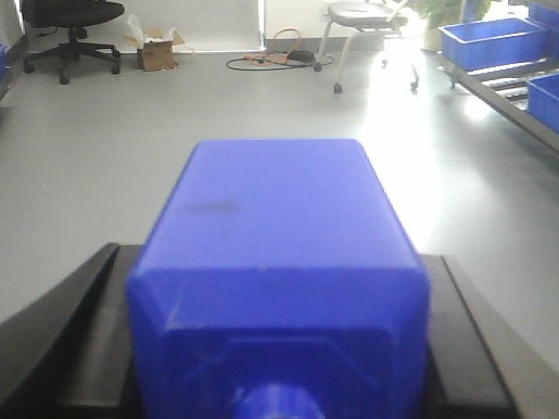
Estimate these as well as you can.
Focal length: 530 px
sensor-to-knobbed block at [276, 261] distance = 8.0 cm
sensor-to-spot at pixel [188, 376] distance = 7.6 cm
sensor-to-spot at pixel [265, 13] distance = 356.9 cm
